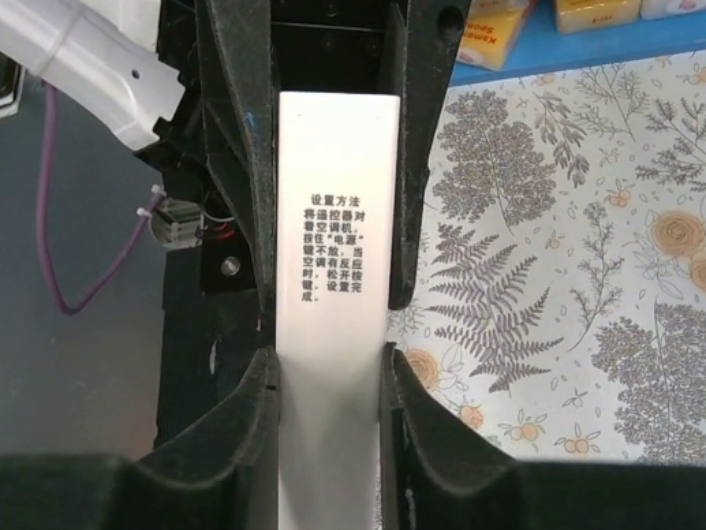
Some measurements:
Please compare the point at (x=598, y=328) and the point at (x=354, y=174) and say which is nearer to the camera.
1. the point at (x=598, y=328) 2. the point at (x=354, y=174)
2. the point at (x=354, y=174)

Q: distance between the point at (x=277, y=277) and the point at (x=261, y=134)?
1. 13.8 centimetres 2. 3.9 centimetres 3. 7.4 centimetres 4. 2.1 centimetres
2. 3.9 centimetres

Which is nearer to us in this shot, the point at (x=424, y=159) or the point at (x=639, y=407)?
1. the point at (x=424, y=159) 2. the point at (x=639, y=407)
1. the point at (x=424, y=159)

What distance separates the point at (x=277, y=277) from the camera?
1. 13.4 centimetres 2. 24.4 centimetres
1. 13.4 centimetres

